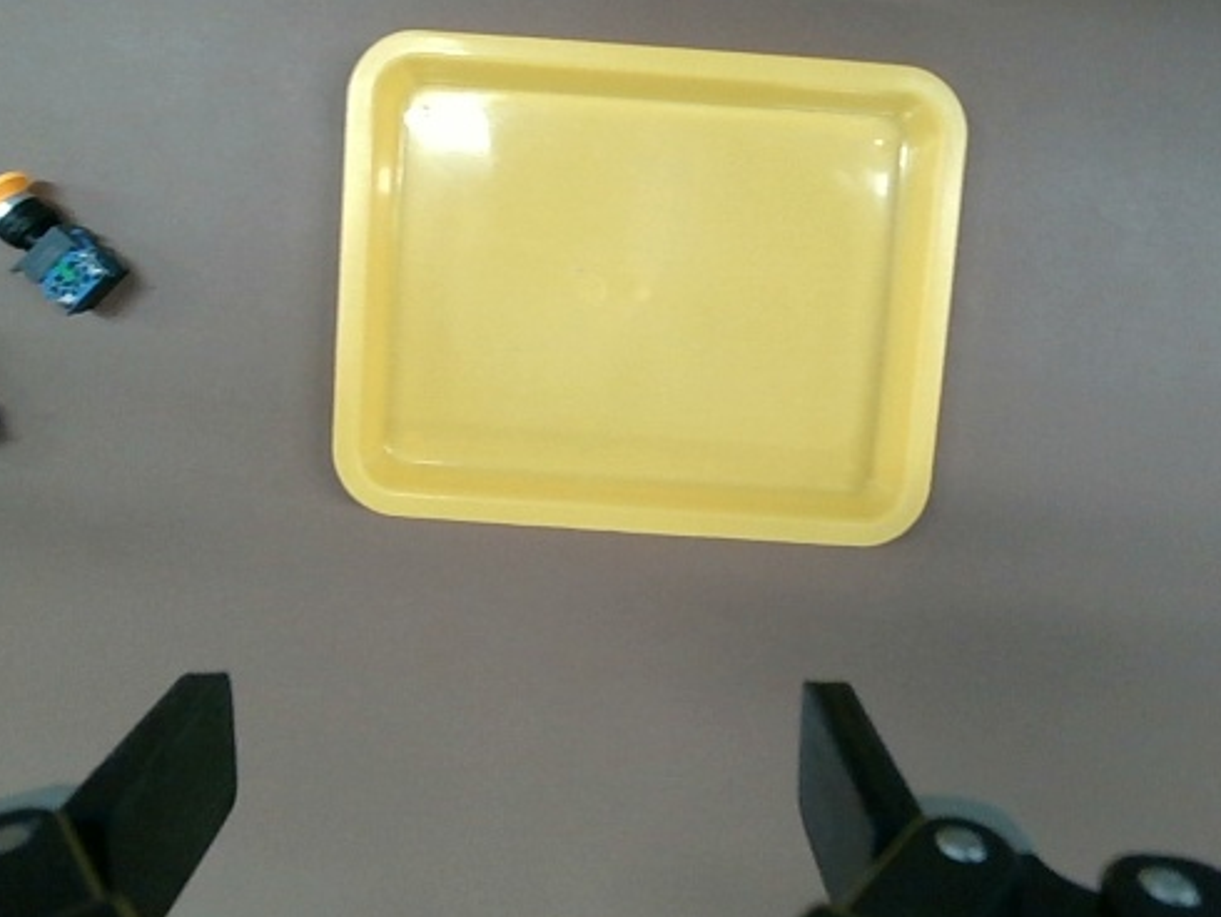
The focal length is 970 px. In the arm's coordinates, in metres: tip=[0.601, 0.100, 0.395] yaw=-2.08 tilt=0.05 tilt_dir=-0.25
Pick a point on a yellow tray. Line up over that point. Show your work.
Yellow tray: at (651, 285)
Spot straight below the gripper: (573, 405)
Gap right in the picture ≈ 0.046 m
Gap up in the picture ≈ 0.069 m
Picture right, in the arm's axes = (cos(yaw), sin(yaw)) = (cos(-2.08), sin(-2.08)) = (-0.487, -0.873)
Picture up, in the arm's axes = (-sin(yaw), cos(yaw)) = (0.873, -0.487)
Move = gap right × picture right + gap up × picture up = 0.046 × (-0.487, -0.873) + 0.069 × (0.873, -0.487) = (0.038, -0.074) m
Goal = tip + move = (0.601, 0.100) + (0.038, -0.074) = (0.639, 0.026) m
Distance to move = √(0.038² + (-0.074)²) = 0.083 m
Lined up before the move (within 0.02 m)? 0.083 ≥ 0.02, so no
